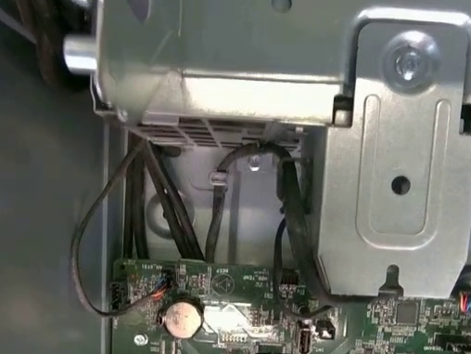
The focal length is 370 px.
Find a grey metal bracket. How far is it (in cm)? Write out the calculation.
Position in the image: (395, 176)
Endpoints: (391, 287), (400, 23)
Span in the image = sqrt((400 - 391)^2 + (287 - 23)^2) = 264 px
True span ≈ 8.1 cm
Distance from the camera = focal length * true span / span in the image = 370 * 8.1 / 264 = 11.4 cm
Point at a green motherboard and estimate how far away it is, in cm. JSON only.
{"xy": [417, 353], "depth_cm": 20.6}
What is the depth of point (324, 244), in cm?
11.6
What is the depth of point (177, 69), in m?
0.11
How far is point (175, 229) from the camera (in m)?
0.21
